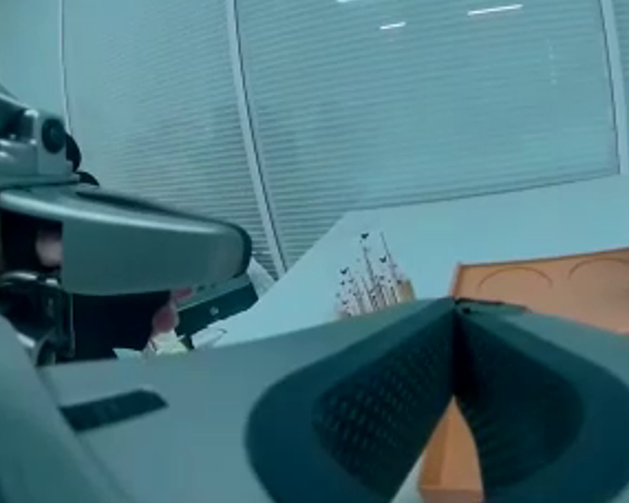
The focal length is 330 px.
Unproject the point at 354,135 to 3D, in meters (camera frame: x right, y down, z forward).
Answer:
(0.104, -0.335, 0.956)

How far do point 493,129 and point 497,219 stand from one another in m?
0.290

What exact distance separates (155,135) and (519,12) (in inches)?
54.53

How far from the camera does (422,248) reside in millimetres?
671

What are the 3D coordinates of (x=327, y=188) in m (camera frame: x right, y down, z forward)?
(0.036, -0.193, 1.071)

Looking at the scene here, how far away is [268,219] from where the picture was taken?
1220 mm

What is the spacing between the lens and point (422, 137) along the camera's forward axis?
34.05 inches

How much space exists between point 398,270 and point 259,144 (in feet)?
2.678

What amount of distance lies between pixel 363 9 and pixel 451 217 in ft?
2.099

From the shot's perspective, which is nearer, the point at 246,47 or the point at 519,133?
the point at 519,133

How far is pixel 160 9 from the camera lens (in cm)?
110.8

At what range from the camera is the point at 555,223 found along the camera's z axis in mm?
559

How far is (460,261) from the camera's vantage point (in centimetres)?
57.2

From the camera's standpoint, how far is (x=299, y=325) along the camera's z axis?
551 mm

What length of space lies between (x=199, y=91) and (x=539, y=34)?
1.144 m

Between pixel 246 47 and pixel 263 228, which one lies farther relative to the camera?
pixel 263 228

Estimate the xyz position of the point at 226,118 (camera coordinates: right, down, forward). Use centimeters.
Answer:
(-32.5, -43.3, 114.6)

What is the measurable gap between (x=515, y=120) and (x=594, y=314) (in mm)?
684

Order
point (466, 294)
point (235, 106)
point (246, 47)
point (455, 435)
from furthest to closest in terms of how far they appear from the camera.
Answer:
point (235, 106) > point (246, 47) > point (466, 294) > point (455, 435)

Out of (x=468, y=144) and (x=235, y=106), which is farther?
(x=235, y=106)

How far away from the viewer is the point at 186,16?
1.064 m

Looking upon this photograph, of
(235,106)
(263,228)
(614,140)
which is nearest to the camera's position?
(614,140)

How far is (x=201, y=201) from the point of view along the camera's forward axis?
1.351 meters
